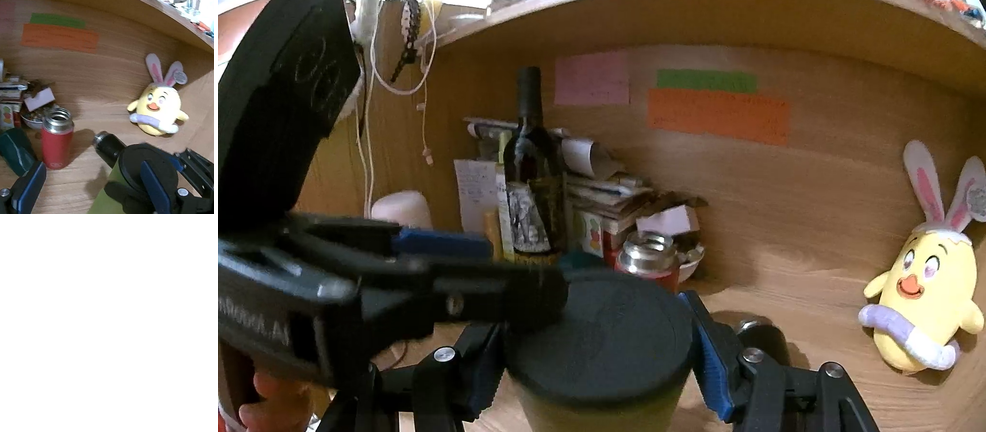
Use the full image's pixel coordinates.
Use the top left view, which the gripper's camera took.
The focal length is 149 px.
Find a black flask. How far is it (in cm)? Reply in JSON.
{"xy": [109, 149], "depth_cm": 31.8}
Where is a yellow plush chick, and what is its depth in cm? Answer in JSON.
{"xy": [159, 109], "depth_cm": 43.9}
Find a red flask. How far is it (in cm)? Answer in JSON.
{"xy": [57, 141], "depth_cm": 25.7}
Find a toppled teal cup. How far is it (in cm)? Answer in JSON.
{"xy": [16, 153], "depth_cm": 24.6}
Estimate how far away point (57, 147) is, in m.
0.265
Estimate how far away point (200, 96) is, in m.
0.398
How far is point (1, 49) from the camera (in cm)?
29.5
